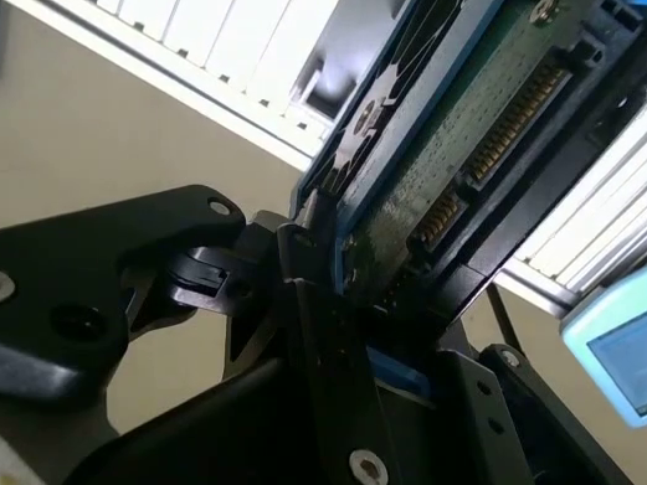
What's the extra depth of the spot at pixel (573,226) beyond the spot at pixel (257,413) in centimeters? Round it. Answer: The spot at pixel (573,226) is farther by 42cm.
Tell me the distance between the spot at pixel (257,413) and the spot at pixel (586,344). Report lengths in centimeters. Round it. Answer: Roughly 55cm.
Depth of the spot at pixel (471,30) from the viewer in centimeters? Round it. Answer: Depth: 11cm.
